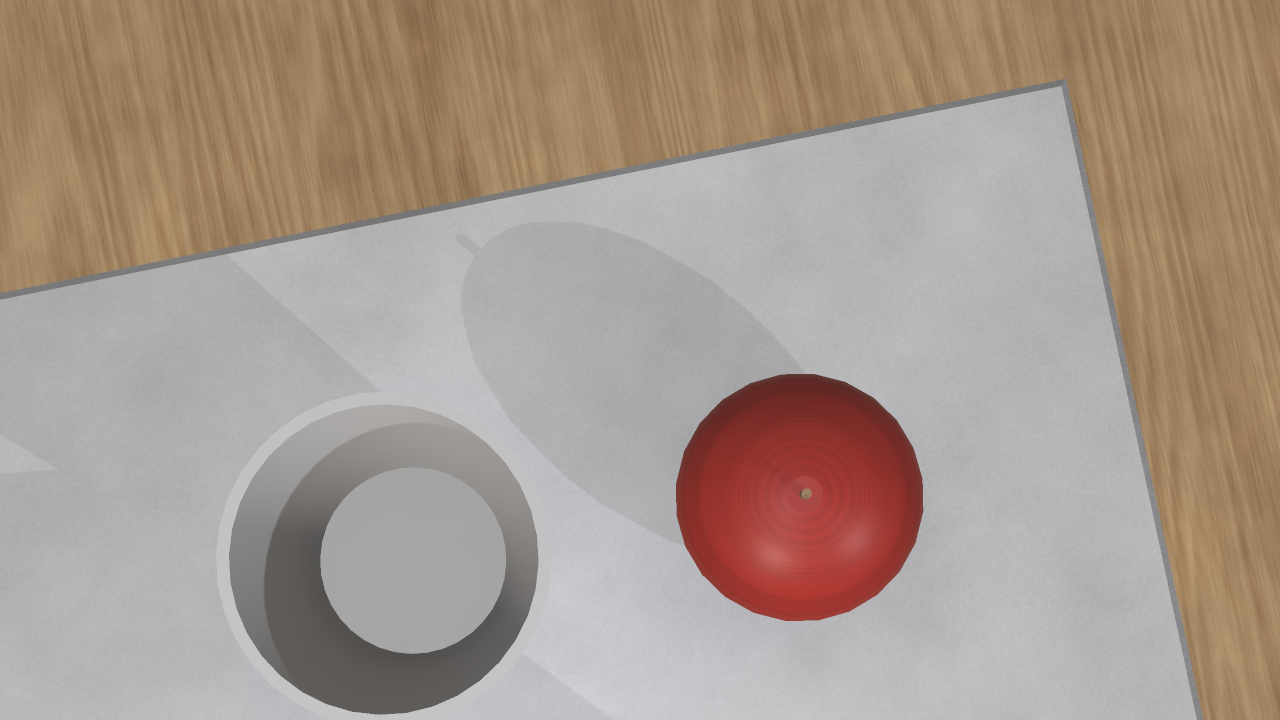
- Need to know how much deeper the point at <165, 254> is than the point at <1132, 567>.
- ~0.836 meters
- Estimate the distance from the camera to the point at <252, 307>.
- ~0.800 meters
- is the point at <1057, 4> further away than 2 meters from cam
Yes or no?
- no
- Give me the direct distance from the point at <165, 254> to the point at <708, 674>.
- ~0.892 meters
